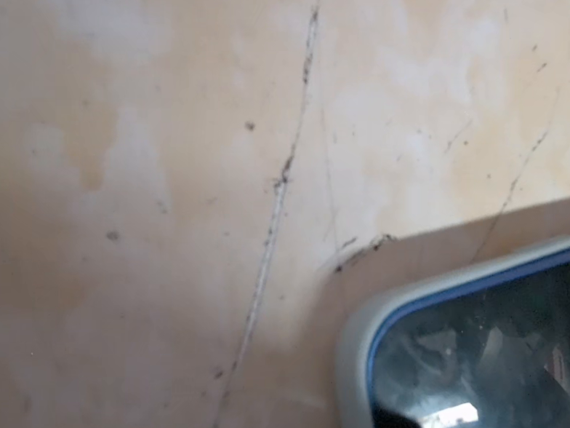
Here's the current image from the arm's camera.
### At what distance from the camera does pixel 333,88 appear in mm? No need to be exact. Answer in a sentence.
From the viewpoint of this photo, pixel 333,88 is 104 mm away.

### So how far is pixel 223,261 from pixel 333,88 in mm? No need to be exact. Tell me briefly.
From pixel 223,261 to pixel 333,88 it is 40 mm.

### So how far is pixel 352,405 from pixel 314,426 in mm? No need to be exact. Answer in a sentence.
The real-world distance between pixel 352,405 and pixel 314,426 is approximately 12 mm.

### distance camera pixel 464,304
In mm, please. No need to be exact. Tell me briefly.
By my estimate, pixel 464,304 is 94 mm from the camera.

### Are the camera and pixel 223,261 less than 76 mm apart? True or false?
False.

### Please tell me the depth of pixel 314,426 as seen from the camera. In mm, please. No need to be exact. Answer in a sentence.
The estimated depth of pixel 314,426 from the camera is 100 mm.

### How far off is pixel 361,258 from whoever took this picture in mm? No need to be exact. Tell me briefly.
Pixel 361,258 sits 104 mm from the camera.

